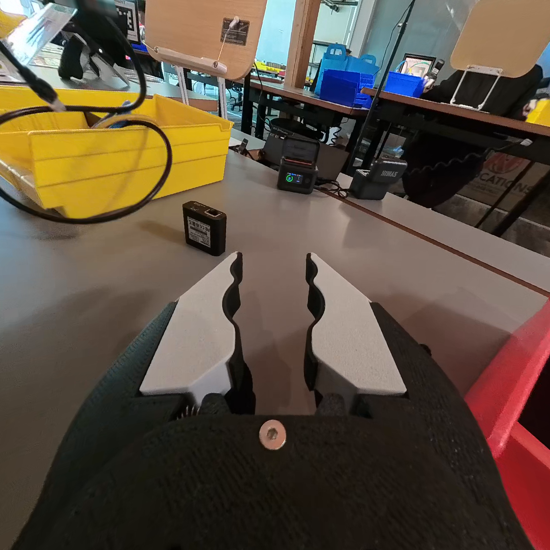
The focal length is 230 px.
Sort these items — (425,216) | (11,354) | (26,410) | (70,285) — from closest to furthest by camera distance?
(26,410), (11,354), (70,285), (425,216)

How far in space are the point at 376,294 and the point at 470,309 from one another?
0.124 metres

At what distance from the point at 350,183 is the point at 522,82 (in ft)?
5.432

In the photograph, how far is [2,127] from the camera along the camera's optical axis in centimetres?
32.4

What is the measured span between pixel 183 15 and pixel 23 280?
0.679 metres

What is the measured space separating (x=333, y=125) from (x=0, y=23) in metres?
1.614

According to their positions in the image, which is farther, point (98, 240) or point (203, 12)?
point (203, 12)

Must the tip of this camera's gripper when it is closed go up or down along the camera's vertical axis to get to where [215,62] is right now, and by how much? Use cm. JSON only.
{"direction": "up", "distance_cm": 45.6}

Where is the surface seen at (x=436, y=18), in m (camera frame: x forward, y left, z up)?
(2.568, -1.803, 2.852)

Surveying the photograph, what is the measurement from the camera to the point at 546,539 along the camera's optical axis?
137 millimetres

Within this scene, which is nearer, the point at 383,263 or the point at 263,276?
the point at 263,276

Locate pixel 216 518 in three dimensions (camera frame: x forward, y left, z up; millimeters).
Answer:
(40, 10, -42)

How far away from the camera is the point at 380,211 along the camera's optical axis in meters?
0.480

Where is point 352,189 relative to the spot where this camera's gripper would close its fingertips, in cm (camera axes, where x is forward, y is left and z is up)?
(36.6, -17.5, 17.9)

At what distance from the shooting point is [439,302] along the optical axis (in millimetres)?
293

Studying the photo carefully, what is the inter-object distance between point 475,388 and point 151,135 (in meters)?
0.431

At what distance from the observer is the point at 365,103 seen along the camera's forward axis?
167.5 centimetres

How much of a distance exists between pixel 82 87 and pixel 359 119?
5.598 feet

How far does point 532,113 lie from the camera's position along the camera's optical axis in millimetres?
1224

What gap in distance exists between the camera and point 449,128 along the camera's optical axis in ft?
4.145

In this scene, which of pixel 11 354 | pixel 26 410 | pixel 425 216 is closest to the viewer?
pixel 26 410

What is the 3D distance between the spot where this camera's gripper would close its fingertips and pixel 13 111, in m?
0.338

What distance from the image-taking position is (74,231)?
0.910 ft

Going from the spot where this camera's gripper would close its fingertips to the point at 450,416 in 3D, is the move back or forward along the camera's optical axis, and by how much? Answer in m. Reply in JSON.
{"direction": "back", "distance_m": 0.096}

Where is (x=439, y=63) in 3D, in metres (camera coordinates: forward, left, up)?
(1.938, -1.380, 1.779)

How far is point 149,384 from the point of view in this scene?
6.4 cm

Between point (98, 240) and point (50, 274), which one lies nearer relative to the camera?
point (50, 274)
